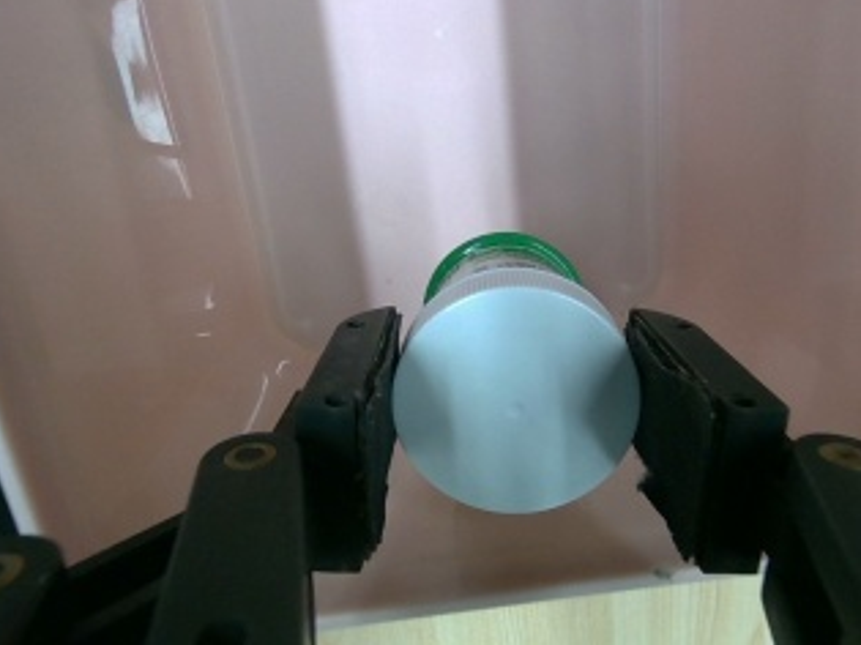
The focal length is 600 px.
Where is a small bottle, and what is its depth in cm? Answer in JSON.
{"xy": [515, 383], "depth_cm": 8.7}
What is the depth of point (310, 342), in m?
0.22
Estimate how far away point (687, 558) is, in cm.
7.7
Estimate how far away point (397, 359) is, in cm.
9.6
